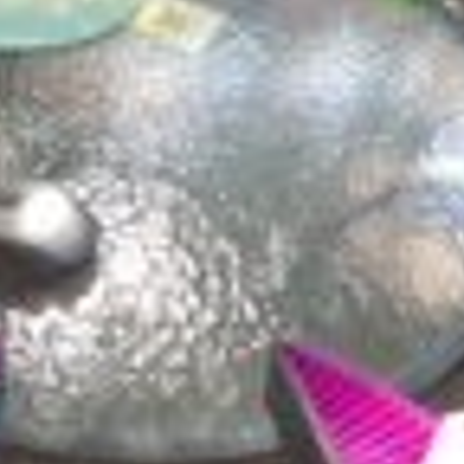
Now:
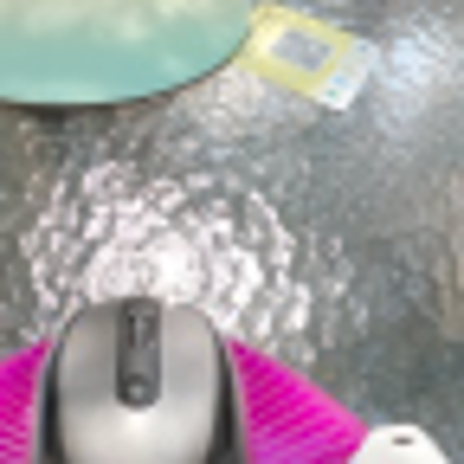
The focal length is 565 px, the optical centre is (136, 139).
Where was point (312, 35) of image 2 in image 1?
[180, 9]
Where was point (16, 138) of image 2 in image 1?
out of view
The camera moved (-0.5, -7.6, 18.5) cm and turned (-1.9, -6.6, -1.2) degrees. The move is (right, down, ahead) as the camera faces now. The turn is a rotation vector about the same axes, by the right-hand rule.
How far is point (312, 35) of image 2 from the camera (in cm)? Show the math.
In image 1: (180, 9)
Lens distortion: too large to triangulate
Estimated depth ≈ 35.5 cm
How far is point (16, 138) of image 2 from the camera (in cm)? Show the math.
In image 1: out of view, so can't triangulate
Estimated depth ≈ 28.7 cm
